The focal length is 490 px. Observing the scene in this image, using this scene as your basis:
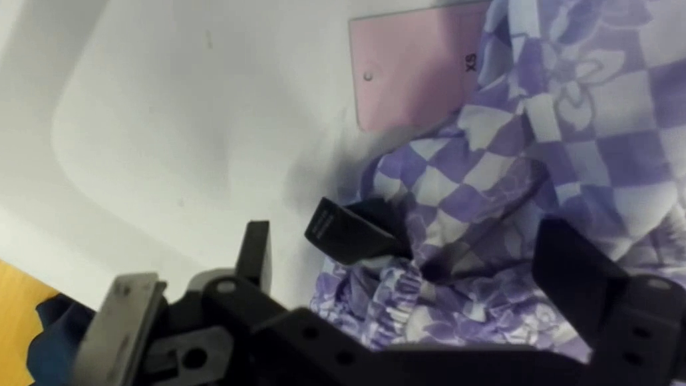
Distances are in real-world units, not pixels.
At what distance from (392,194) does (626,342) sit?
91 millimetres

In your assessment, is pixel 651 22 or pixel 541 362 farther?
pixel 651 22

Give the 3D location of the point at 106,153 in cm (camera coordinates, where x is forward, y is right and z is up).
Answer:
(18.4, -9.1, 1.5)

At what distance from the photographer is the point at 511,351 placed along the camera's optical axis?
0.097 metres

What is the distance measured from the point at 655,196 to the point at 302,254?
124 mm

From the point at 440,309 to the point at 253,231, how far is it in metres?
0.070

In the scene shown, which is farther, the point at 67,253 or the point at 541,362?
the point at 67,253

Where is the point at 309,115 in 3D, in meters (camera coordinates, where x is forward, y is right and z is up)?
(0.180, -0.013, 0.029)

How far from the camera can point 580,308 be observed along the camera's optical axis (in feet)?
0.454

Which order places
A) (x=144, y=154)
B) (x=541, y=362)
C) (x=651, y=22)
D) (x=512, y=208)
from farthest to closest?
(x=144, y=154)
(x=512, y=208)
(x=651, y=22)
(x=541, y=362)

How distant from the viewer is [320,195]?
7.61 inches

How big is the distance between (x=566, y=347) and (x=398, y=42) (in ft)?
0.378

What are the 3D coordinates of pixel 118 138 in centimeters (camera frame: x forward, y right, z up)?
(18.2, -8.6, 2.1)

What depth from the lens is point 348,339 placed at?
0.089 metres

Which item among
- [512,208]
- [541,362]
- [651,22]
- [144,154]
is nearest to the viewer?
[541,362]

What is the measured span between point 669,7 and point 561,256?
7.1cm

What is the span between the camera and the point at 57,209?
0.191 m

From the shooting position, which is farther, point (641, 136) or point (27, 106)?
point (27, 106)

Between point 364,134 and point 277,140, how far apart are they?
0.108ft

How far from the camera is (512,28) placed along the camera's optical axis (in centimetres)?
14.5

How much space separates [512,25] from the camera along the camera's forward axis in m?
0.145

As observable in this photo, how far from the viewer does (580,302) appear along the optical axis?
138 mm

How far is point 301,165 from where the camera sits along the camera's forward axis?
0.617 ft
